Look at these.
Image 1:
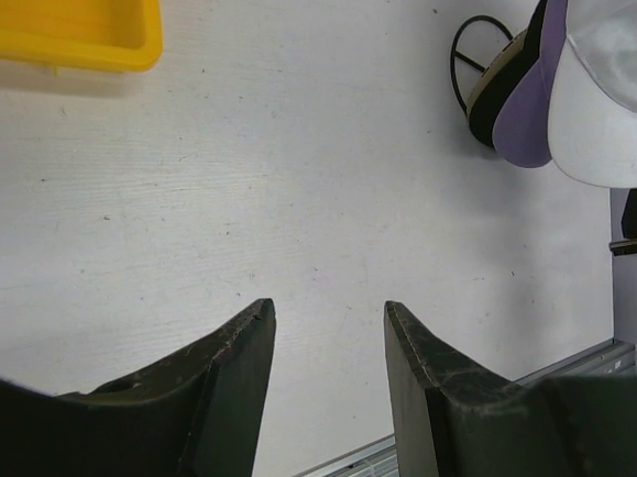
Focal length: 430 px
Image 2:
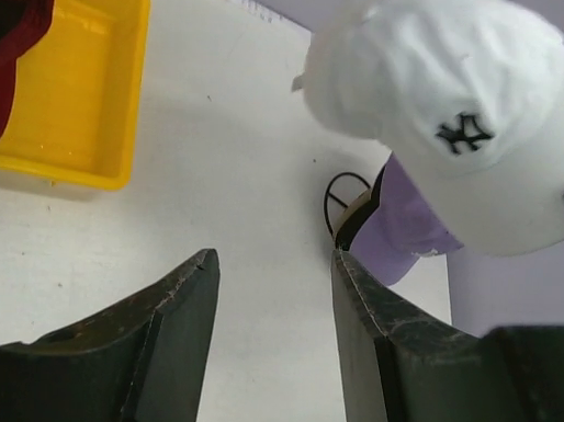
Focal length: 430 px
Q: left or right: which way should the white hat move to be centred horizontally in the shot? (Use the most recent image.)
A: left
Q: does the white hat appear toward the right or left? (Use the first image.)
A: right
